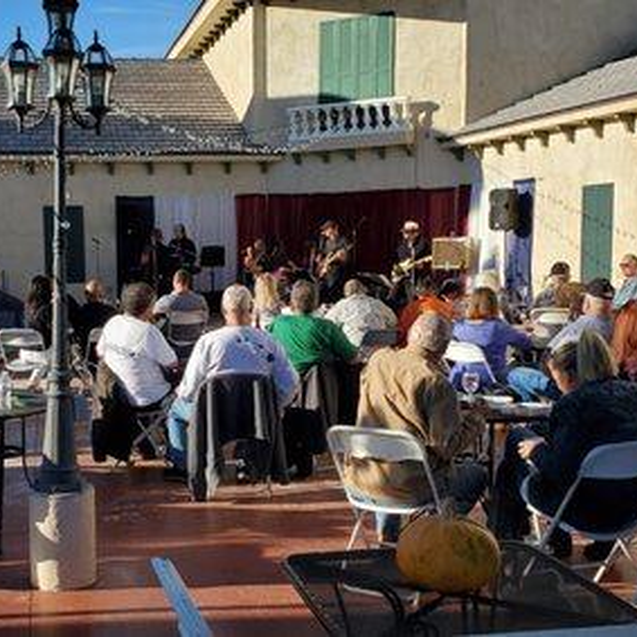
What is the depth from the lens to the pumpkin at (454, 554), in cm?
247.7
